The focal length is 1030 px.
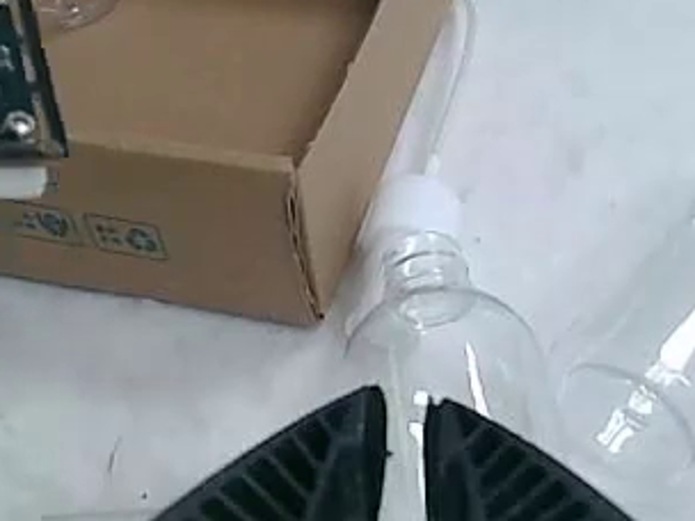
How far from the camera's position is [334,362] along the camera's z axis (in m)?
0.268

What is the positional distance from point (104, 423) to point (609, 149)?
0.574 ft

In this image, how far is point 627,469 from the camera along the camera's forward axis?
0.793 ft

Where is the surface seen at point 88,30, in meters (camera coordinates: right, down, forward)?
(-0.095, -0.085, 0.392)

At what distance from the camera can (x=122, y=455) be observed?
0.254 metres

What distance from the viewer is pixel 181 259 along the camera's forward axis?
0.266m

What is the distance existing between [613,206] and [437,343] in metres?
0.094

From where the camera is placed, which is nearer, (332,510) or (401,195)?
(332,510)

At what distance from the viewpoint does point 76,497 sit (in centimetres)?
24.7

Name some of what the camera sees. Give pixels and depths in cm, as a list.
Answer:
- box wall (360, 62): 27.2 cm

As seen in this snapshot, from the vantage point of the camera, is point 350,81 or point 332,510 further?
point 350,81

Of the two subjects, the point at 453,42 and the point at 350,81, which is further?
the point at 453,42

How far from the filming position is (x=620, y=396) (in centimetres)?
25.5

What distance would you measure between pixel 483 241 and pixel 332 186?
6.3cm

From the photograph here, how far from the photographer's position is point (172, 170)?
0.787ft

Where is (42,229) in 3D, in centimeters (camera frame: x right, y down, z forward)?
(-7.8, -0.8, 27.5)

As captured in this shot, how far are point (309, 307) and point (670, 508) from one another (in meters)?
0.102

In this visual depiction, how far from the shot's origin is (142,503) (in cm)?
24.4
